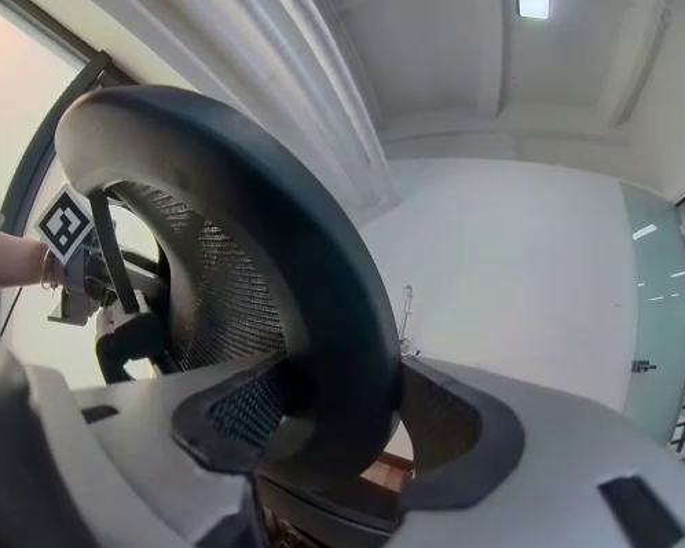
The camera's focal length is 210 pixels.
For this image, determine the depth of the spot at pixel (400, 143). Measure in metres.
approx. 2.02 m
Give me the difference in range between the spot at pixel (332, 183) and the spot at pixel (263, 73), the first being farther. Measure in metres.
approx. 0.91 m
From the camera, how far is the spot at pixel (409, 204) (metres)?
approx. 1.66 m
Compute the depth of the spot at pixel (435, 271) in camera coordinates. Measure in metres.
approx. 1.45 m
